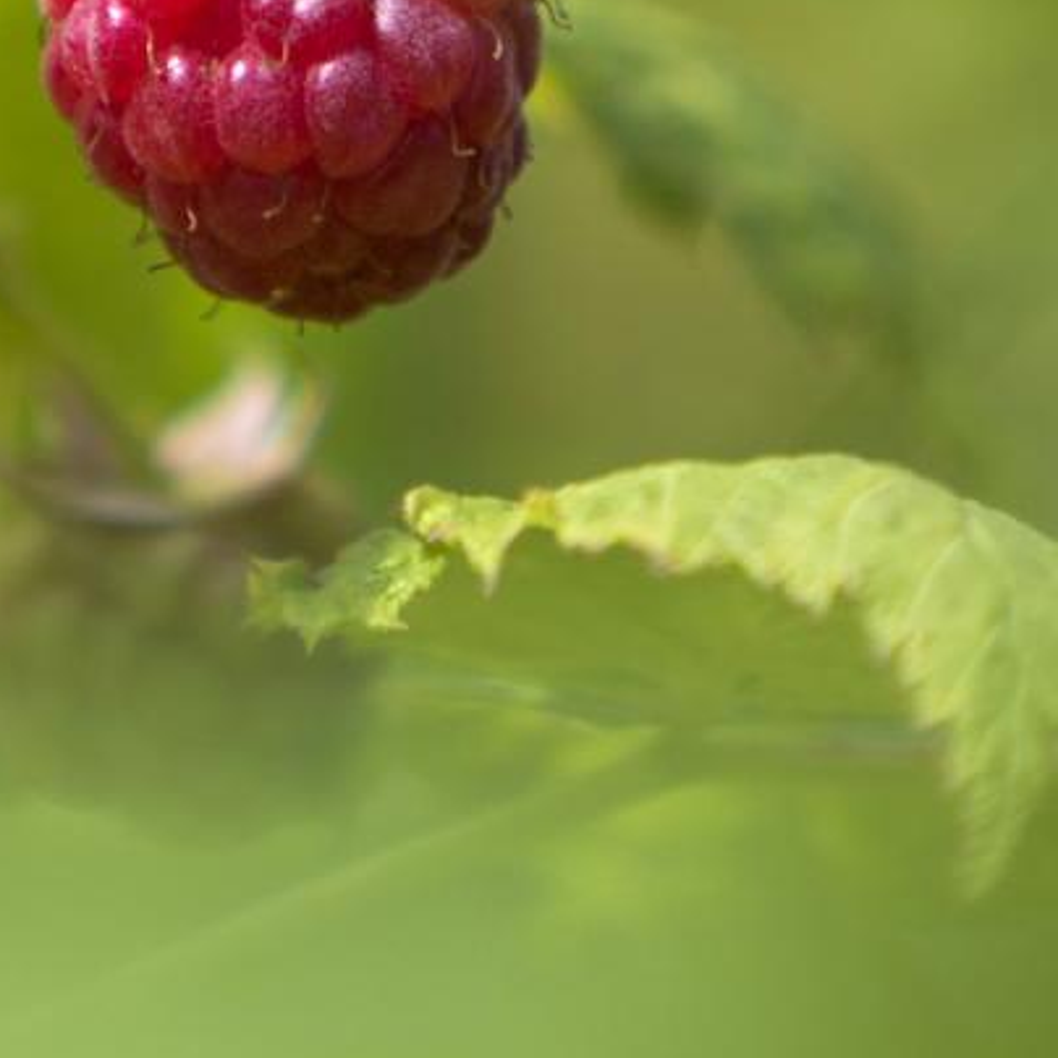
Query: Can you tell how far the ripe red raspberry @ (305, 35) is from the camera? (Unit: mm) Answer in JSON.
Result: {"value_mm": 182}
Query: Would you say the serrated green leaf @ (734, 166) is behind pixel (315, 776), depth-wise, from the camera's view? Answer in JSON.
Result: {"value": true}
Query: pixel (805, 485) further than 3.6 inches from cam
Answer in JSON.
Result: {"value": true}
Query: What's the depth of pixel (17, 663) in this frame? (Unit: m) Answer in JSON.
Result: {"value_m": 0.217}
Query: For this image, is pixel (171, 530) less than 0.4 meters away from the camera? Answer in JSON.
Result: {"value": true}
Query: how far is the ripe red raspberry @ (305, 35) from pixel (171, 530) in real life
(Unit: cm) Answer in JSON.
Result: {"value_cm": 4.1}
